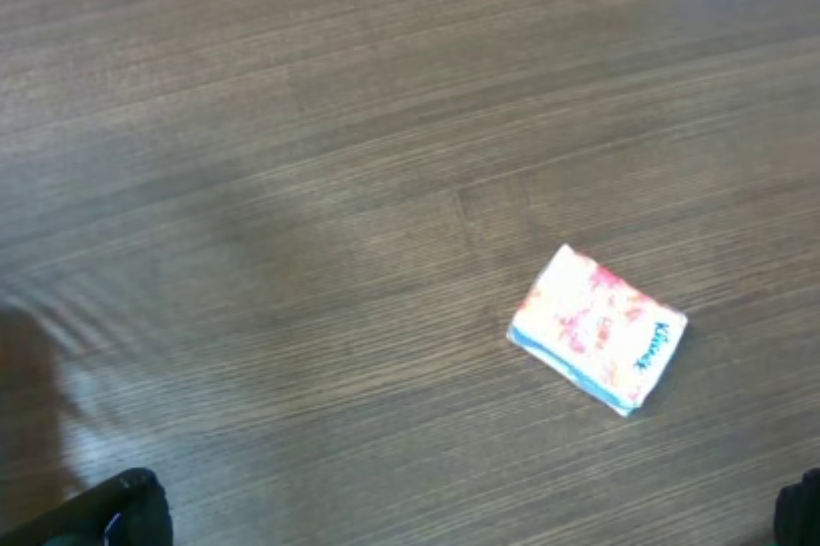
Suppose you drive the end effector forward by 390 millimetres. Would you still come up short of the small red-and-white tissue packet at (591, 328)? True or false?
false

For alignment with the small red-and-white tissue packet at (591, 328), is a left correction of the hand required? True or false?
false

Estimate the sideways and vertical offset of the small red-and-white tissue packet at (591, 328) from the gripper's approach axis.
52 millimetres right / 91 millimetres down

